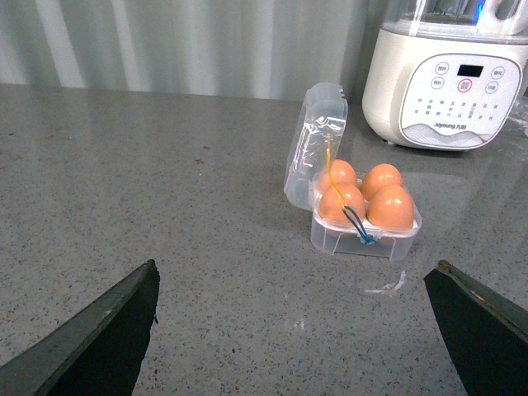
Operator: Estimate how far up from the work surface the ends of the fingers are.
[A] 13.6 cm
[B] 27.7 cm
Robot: [A] 13.6 cm
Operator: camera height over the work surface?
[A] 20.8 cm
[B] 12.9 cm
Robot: [A] 20.8 cm
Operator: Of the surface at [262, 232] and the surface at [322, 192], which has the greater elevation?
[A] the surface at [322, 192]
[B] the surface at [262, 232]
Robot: [A] the surface at [322, 192]
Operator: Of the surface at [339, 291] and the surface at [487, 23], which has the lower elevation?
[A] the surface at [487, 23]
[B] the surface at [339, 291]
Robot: [B] the surface at [339, 291]
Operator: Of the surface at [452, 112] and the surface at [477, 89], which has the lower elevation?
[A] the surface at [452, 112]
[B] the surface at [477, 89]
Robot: [A] the surface at [452, 112]
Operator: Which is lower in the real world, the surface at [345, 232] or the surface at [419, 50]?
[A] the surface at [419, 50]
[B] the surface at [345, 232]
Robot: [B] the surface at [345, 232]
